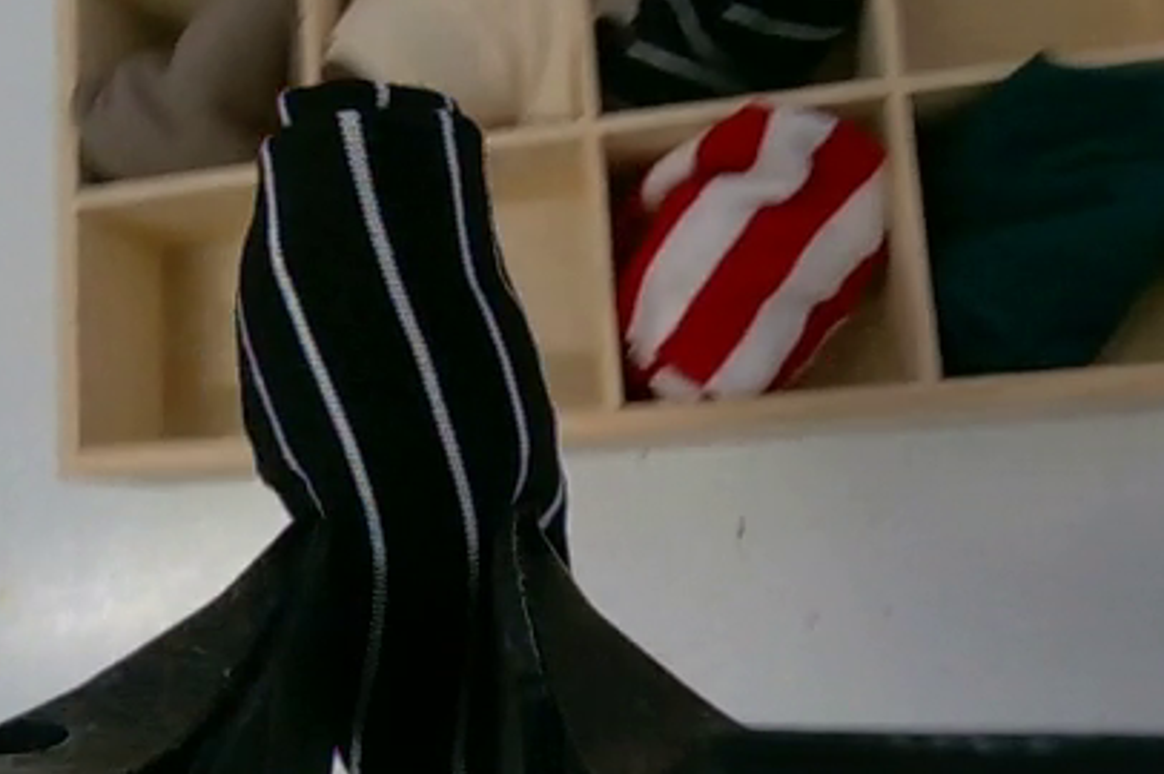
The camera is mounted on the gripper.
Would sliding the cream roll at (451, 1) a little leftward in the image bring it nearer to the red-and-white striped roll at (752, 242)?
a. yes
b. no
b.
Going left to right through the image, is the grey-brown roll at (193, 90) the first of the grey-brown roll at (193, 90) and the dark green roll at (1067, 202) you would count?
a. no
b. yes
b.
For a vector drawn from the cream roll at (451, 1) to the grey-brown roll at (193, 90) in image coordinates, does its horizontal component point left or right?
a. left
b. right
a.
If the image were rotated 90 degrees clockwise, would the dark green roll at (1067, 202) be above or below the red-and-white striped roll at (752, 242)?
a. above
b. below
b.
